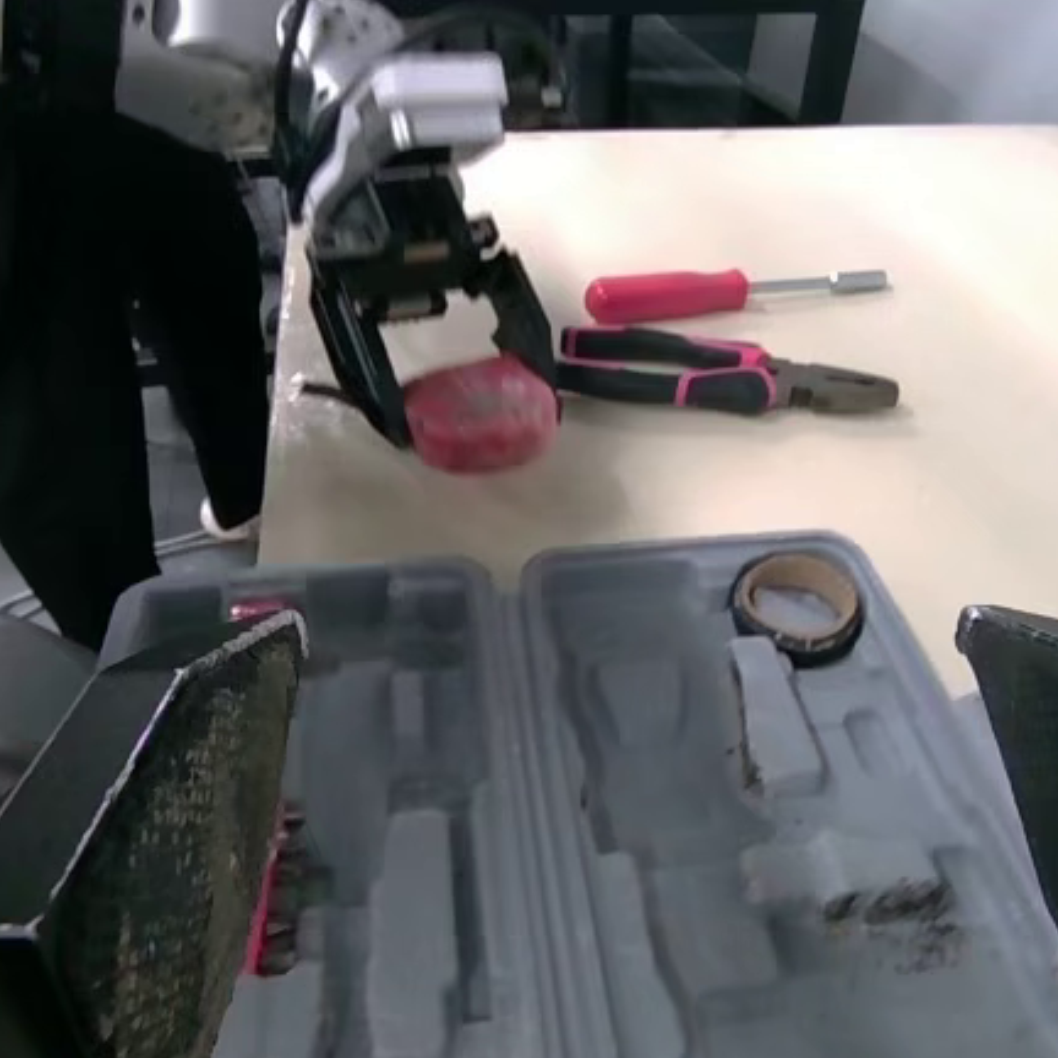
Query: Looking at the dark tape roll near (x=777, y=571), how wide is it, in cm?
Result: Around 4.2 centimeters across.
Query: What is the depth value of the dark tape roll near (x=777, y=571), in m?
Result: 0.322 meters, roughly.
